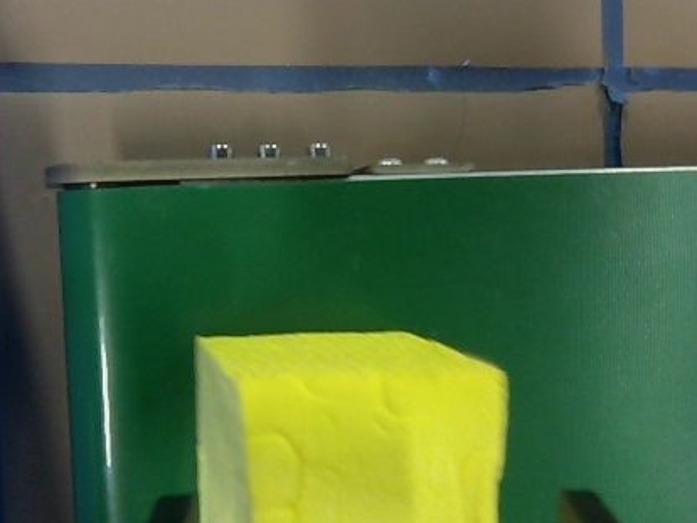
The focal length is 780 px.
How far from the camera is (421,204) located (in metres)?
0.225

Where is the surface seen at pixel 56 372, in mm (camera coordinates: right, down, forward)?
(-100, 38, 263)

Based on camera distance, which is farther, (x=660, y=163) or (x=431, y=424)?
(x=660, y=163)

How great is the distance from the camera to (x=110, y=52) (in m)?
0.265

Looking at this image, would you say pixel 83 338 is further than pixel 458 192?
No

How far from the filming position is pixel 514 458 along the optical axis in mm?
237

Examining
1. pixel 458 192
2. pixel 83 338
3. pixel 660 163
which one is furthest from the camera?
pixel 660 163

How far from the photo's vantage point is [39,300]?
26.1cm

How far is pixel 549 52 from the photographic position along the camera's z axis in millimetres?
309

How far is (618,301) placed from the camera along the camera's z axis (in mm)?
245

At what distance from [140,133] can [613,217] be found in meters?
0.159

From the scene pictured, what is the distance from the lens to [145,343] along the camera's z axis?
206 mm

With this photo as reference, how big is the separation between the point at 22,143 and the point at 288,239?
109 mm

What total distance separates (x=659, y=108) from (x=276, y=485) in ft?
0.801

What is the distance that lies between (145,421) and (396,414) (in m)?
0.079

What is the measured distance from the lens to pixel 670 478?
0.252 meters

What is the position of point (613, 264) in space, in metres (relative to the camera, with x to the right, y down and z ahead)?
(0.082, 0.001, 0.244)

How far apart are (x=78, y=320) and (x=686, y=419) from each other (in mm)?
189

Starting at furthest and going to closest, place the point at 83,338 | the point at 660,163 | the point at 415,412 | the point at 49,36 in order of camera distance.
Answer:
the point at 660,163 → the point at 49,36 → the point at 83,338 → the point at 415,412

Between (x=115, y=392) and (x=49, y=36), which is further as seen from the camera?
(x=49, y=36)

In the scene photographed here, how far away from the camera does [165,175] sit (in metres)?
0.205

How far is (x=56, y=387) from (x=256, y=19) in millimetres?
148

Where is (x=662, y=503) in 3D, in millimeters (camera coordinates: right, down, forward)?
(99, 76, 251)
